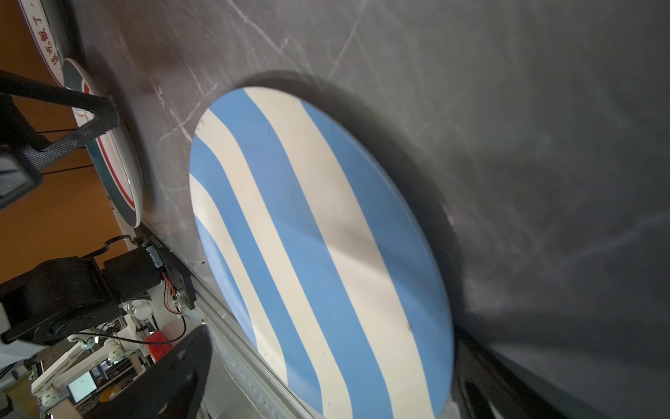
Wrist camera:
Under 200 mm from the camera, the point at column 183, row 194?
No.
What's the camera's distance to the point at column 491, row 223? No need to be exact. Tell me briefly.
Looks like 76 mm.
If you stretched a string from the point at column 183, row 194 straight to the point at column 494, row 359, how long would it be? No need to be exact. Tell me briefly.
Close to 265 mm.
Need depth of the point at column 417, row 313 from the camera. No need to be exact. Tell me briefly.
About 95 mm.
